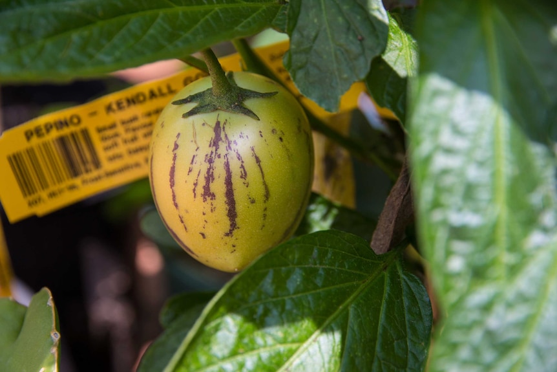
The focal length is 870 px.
* **required jaw opening for the pepino fruit at x=232, y=169:** 6 centimeters.
* **length of the black barcode at x=53, y=162:** 4 centimeters.
* **the green calyx at x=222, y=98 maximum length:** 4 centimeters.
* **d(the plant stem at x=313, y=119, the pepino fruit at x=232, y=169):** 9 centimeters.
